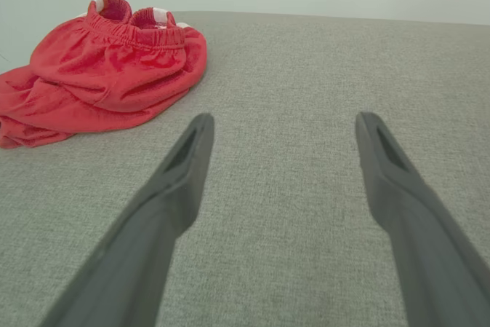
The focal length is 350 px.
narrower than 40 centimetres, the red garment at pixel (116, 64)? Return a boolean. true
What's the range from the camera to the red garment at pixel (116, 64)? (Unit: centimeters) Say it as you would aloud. twenty-eight centimetres
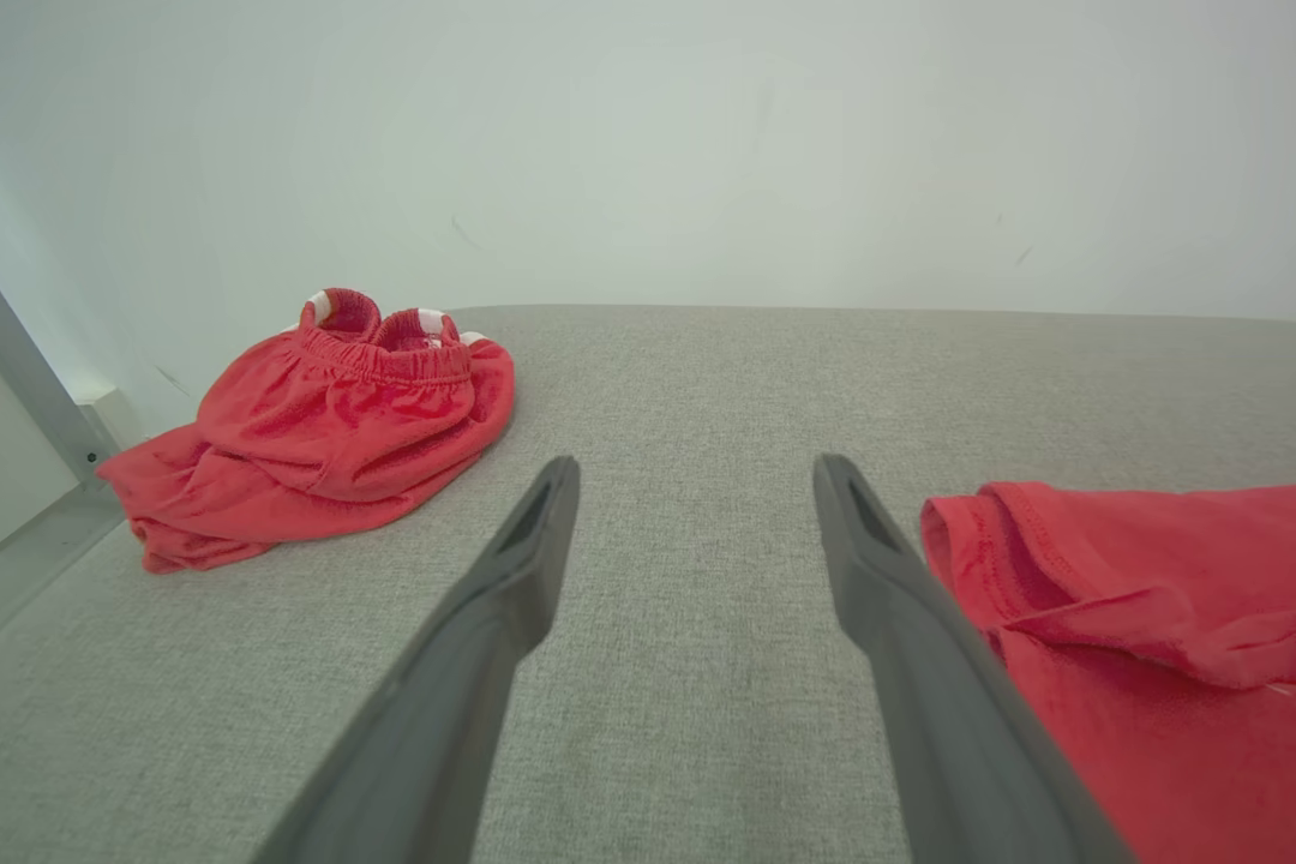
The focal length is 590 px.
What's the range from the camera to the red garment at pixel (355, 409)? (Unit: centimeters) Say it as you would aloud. twenty-six centimetres
